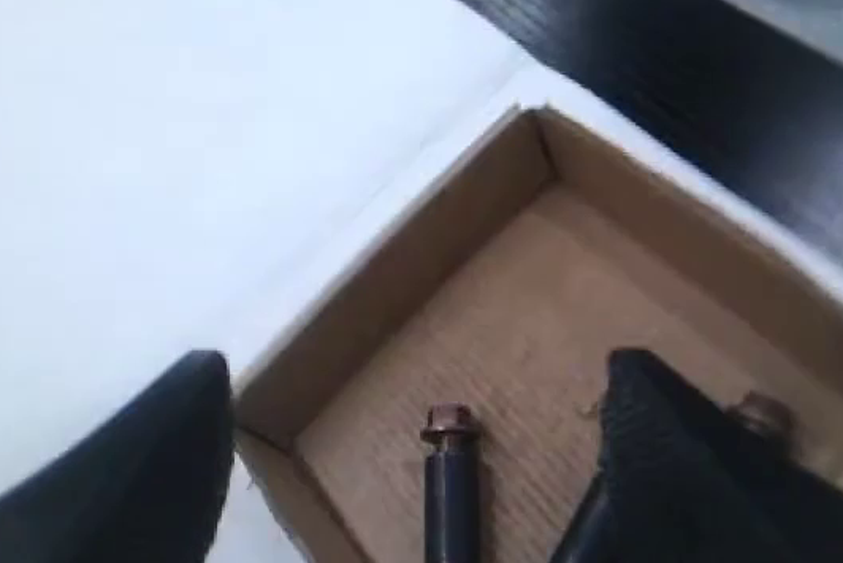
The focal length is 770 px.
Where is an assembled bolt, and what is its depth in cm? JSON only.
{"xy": [449, 503], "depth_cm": 25.3}
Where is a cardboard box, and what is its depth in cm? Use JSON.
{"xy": [390, 273], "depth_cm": 29.2}
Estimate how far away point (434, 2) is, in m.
0.394
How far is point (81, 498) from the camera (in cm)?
7.6
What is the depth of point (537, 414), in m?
0.271
